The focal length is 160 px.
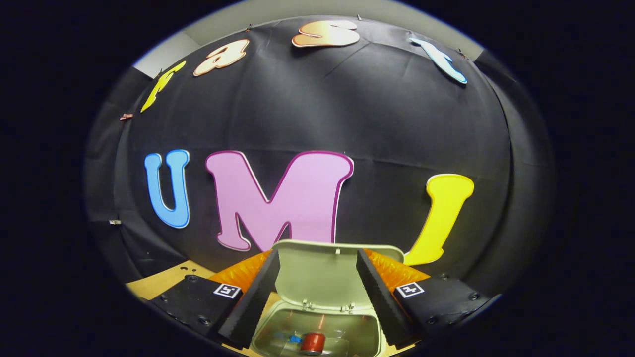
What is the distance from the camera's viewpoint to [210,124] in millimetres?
317

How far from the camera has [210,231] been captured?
1.242 ft

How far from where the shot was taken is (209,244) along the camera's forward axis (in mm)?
398

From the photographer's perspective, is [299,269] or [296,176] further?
[296,176]

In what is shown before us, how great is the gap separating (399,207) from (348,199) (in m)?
0.113

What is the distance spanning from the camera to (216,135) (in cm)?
32.0

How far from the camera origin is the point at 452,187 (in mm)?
270

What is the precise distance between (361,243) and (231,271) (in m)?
0.301

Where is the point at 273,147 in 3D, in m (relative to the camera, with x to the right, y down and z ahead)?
(-0.092, -0.086, 0.310)

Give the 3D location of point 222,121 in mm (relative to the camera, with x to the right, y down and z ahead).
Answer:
(-233, -175, 312)

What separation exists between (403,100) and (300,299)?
0.481m

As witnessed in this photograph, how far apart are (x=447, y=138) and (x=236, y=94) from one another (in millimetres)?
513

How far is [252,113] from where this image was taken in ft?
0.994

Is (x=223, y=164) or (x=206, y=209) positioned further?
(x=206, y=209)

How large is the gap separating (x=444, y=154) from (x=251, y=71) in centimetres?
52.1

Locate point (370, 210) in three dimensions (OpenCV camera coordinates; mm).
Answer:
(108, 61, 312)

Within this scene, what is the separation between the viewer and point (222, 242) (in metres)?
0.380

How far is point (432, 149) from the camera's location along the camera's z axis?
0.269m

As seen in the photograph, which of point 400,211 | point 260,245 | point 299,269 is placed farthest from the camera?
point 260,245

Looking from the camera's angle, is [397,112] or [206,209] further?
[206,209]

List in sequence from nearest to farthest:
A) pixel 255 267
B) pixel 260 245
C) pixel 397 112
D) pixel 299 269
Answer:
1. pixel 255 267
2. pixel 299 269
3. pixel 397 112
4. pixel 260 245

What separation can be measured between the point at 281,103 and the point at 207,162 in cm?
24.6

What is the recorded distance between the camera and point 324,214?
0.322m
